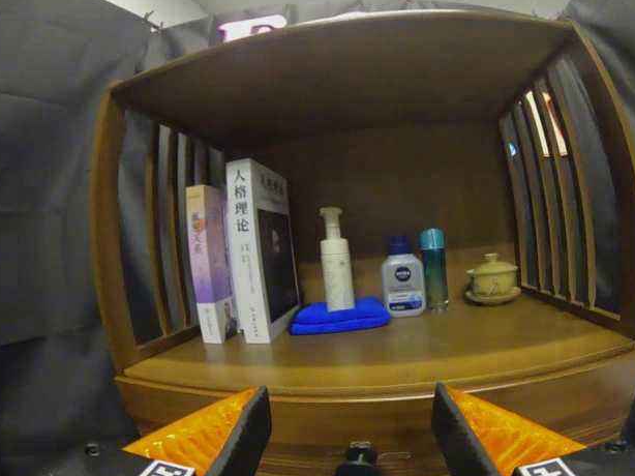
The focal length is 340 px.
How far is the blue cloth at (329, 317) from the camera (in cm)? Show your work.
Physical size ~ 12.8 cm
Edge pixels: (292, 322), (386, 310)
Size in pixels = sqrt((386 - 292)**2 + (322 - 310)**2) = 95 px
Depth = focal length * physical size / size in pixels = 340 * 12.8 / 95 = 45.8 cm
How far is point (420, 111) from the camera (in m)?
0.52
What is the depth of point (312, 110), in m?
0.48
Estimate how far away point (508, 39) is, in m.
0.28
